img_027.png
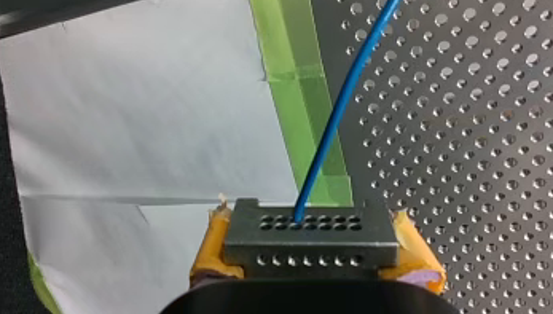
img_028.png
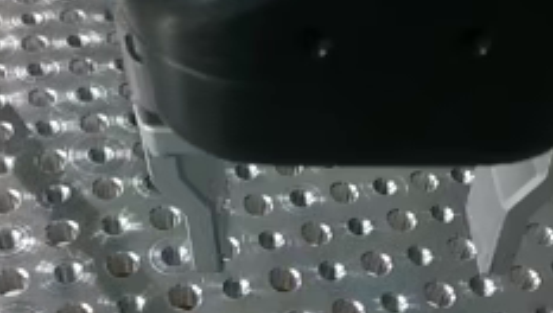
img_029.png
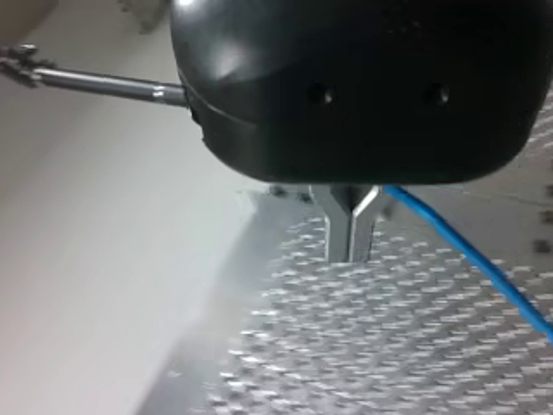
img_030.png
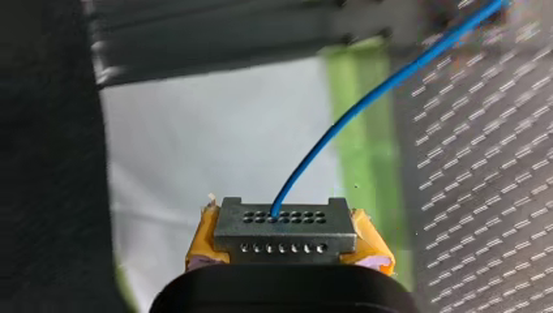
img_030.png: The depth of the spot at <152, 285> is 58.2 cm.
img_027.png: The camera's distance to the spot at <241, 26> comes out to 40.0 cm.
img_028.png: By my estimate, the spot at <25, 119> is 23.2 cm from the camera.
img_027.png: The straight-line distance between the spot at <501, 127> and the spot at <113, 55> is 34.3 cm.
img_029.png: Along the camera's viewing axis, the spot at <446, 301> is 39.5 cm out.
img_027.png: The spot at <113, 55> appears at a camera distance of 45.2 cm.
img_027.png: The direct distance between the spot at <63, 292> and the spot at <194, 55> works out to 38.7 cm.
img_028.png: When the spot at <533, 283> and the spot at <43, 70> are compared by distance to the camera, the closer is the spot at <533, 283>.
